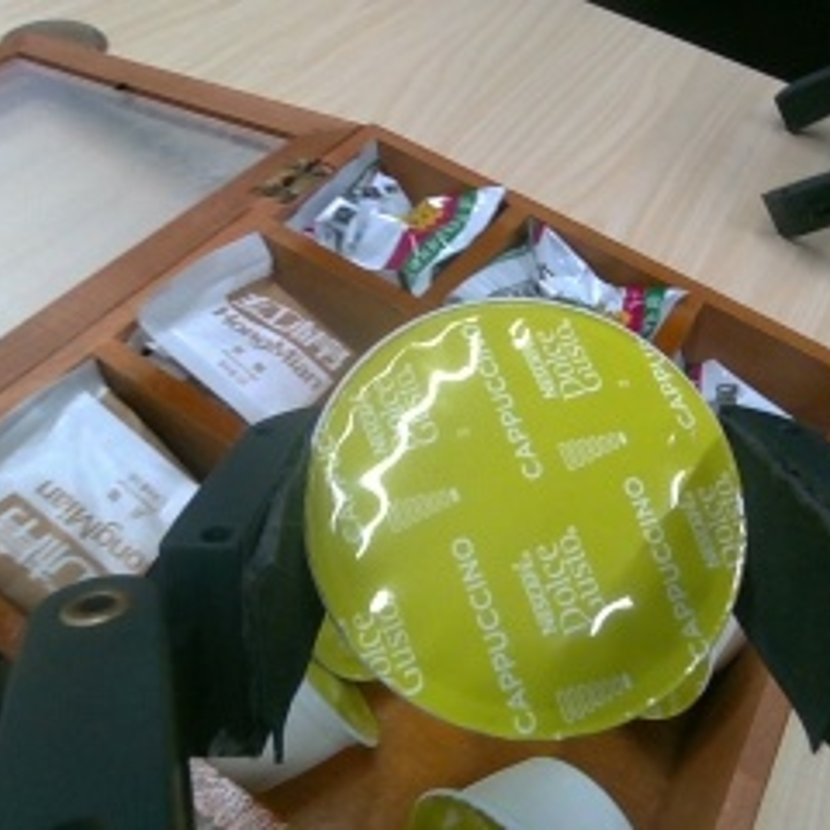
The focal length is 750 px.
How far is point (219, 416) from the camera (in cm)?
18.8
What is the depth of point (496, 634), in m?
0.083
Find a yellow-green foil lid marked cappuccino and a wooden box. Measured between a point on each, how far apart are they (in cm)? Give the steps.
Yellow-green foil lid marked cappuccino: at (527, 520), depth ≈ 8.5 cm
Wooden box: at (679, 769), depth ≈ 18.7 cm
Gap across the image ≈ 9.1 cm
Depth gap = 18.7 - 8.5 = 10.2 cm
Distance = √(gap across the image² + depth gap²) = √(9.1² + 10.2²) = 13.7 cm
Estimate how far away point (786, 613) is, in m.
0.082
